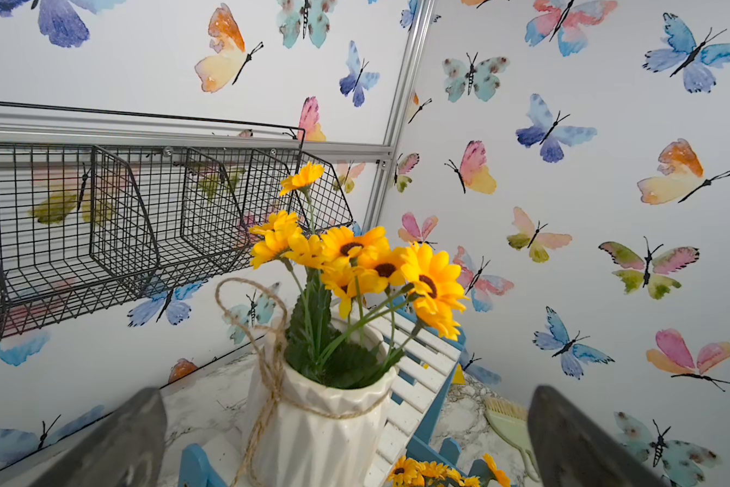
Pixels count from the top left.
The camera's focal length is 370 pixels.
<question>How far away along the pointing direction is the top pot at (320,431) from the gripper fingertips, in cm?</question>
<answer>6.5 cm</answer>
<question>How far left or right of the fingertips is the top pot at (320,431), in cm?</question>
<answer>left by 1.1 cm</answer>
